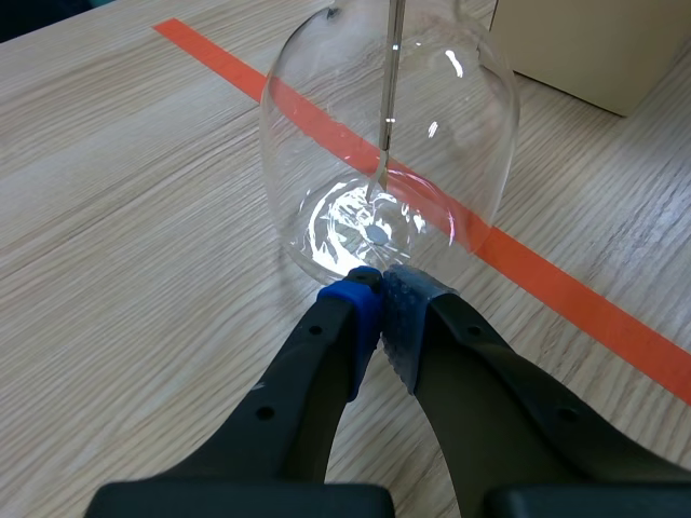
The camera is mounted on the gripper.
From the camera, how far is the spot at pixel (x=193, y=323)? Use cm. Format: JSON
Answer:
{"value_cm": 17}
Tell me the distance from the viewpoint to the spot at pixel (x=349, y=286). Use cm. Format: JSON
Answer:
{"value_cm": 13}
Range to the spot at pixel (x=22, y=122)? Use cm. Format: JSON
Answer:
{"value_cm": 25}
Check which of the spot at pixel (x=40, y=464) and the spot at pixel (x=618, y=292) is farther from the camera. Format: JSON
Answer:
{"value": "spot at pixel (x=618, y=292)"}
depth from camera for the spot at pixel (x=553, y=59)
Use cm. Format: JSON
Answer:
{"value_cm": 24}
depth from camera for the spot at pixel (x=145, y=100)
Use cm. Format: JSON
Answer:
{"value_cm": 26}
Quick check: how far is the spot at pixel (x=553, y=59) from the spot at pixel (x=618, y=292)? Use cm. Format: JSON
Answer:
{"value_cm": 15}
